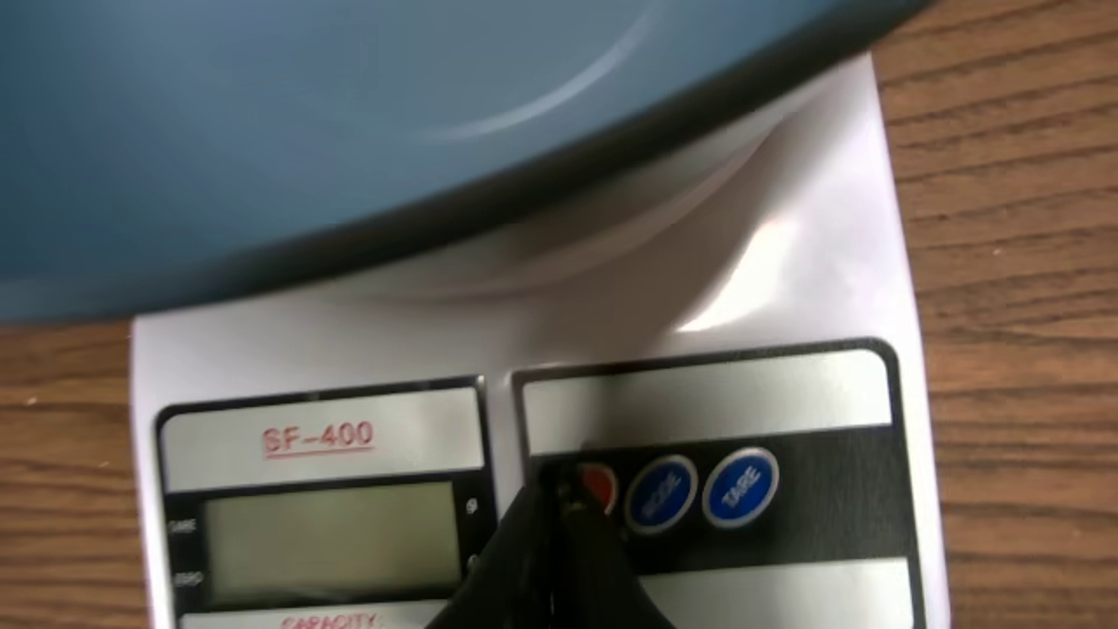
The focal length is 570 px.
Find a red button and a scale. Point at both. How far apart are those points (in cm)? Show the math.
Red button: at (600, 472), depth ≈ 10.4 cm
Scale: at (657, 339), depth ≈ 10.4 cm
Gap across the image ≈ 2.6 cm
Depth gap = 10.4 - 10.4 = 0.0 cm
Total distance = √(gap across the image² + depth gap²) = √(2.6² + 0.0²) = 2.6 cm
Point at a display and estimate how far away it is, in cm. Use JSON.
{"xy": [332, 544], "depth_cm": 10.9}
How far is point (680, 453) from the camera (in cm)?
10.3
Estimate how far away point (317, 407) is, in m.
0.11
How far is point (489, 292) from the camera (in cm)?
10.7
